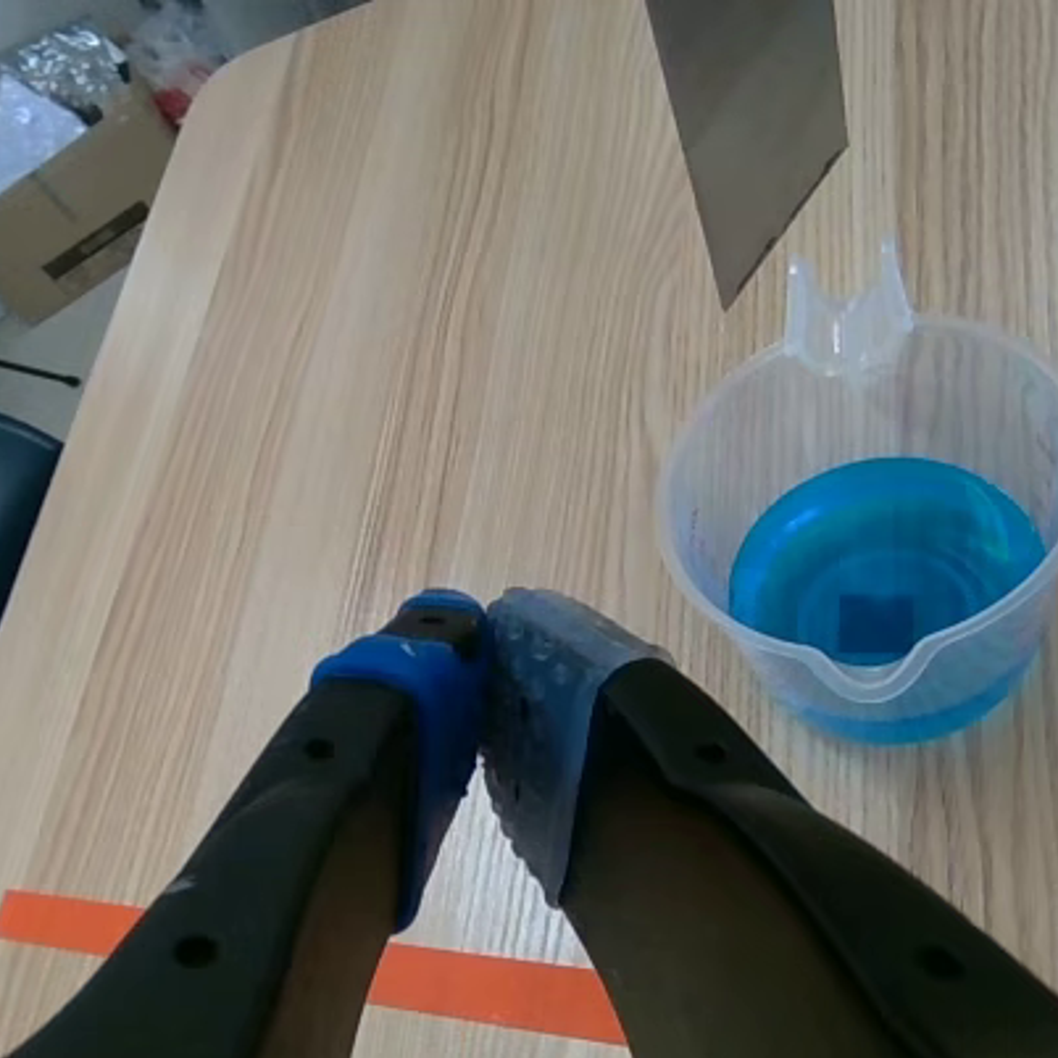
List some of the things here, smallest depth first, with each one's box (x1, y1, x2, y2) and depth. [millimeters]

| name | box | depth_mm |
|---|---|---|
| gray metal blade | [647, 0, 847, 308] | 162 |
| blue liquid | [729, 458, 1045, 742] | 289 |
| clear plastic bag | [129, 0, 226, 126] | 1904 |

